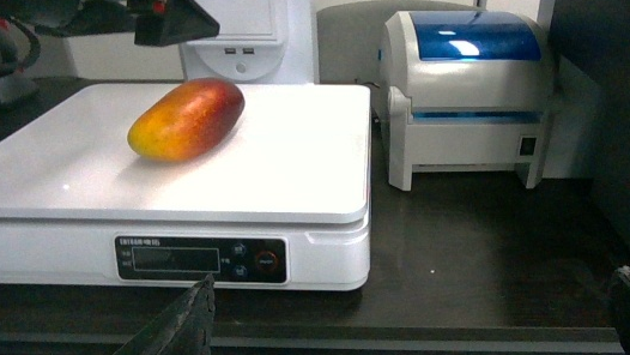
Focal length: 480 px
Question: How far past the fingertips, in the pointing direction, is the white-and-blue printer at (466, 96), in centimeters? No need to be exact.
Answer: 39 cm.

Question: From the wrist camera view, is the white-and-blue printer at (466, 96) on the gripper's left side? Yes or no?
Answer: No.

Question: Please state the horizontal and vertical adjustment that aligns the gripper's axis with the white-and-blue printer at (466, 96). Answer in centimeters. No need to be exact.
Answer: Right: 9 cm, down: 10 cm.

